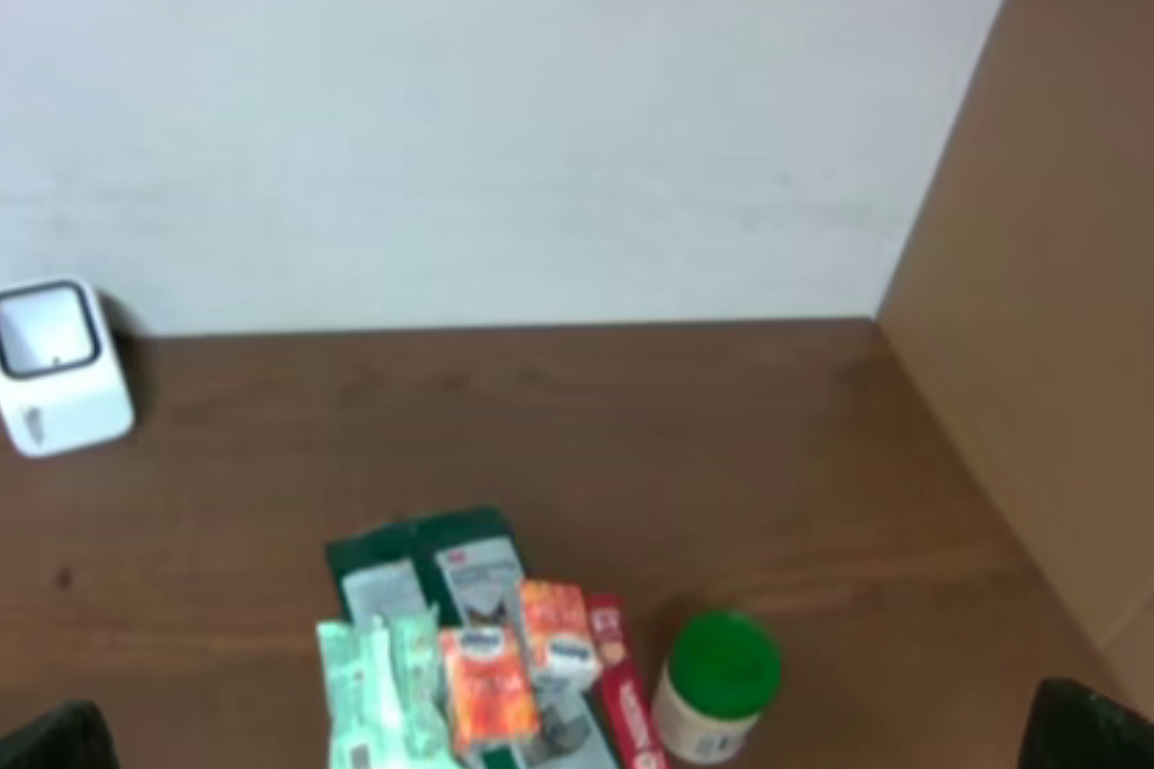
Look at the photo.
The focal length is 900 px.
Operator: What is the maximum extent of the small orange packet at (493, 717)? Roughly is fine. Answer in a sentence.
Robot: I make the small orange packet at (493, 717) about 7 centimeters.
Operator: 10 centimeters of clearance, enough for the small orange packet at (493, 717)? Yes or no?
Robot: Yes.
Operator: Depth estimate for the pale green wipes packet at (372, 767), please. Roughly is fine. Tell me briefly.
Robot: Roughly 54 centimeters.
